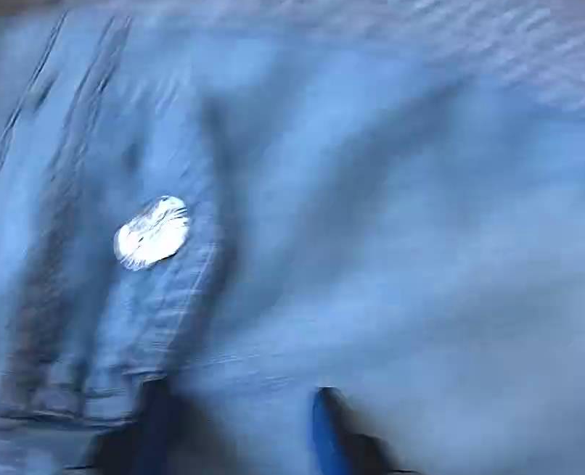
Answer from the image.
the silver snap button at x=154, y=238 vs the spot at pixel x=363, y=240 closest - the silver snap button at x=154, y=238
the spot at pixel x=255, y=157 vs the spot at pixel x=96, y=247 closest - the spot at pixel x=96, y=247
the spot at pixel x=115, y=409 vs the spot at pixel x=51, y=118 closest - the spot at pixel x=115, y=409
